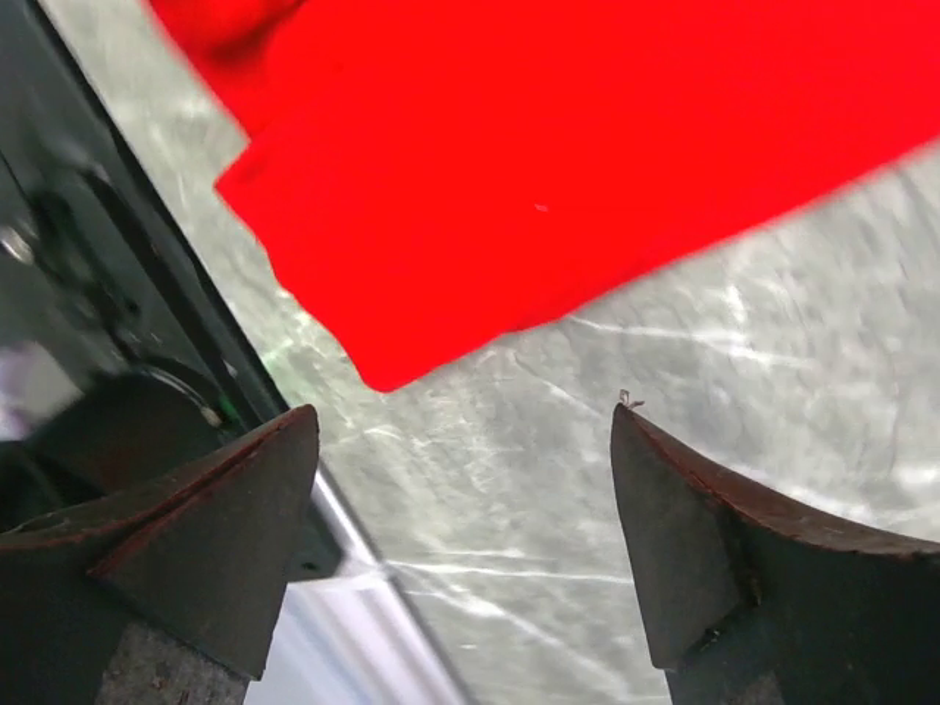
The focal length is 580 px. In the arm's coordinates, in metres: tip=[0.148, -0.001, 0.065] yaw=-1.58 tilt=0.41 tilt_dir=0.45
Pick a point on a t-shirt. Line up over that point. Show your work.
T-shirt: at (588, 162)
Going straight down, the gripper lands at: (494, 334)
Offset right in the picture ≈ 0.025 m
Offset up in the picture ≈ 0.055 m
Picture right, in the arm's axes = (cos(yaw), sin(yaw)) = (cos(-1.58), sin(-1.58)) = (-0.009, -1.000)
Picture up, in the arm's axes = (-sin(yaw), cos(yaw)) = (1.000, -0.009)
Move = offset right · picture right + offset up · picture up = 0.025 · (-0.009, -1.000) + 0.055 · (1.000, -0.009) = (0.055, -0.025) m
Goal = tip + move = (0.148, -0.001) + (0.055, -0.025) = (0.203, -0.026) m
Distance to move = √(0.055² + (-0.025)²) = 0.060 m
Lined up to begin with (within 0.02 m)? 0.060 ≥ 0.02, so no
